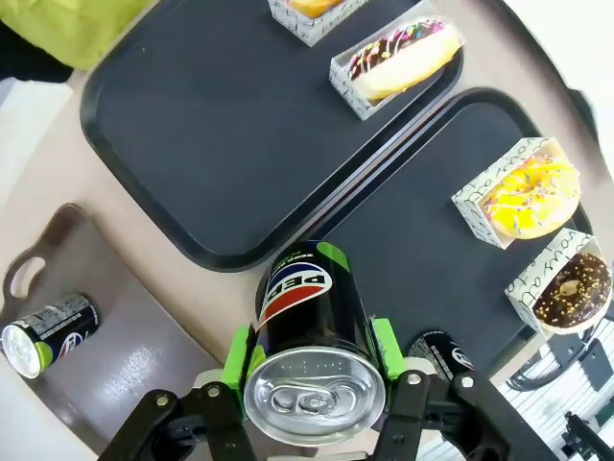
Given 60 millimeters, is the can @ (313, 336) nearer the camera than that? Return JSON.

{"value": false}

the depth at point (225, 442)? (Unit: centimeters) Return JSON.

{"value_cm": 9.4}

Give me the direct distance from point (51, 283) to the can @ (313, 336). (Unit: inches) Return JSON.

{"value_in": 14.4}

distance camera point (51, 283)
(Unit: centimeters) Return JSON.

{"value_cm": 33.0}

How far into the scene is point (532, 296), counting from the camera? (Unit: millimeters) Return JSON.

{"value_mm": 287}

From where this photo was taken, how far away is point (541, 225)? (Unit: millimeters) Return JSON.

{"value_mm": 229}

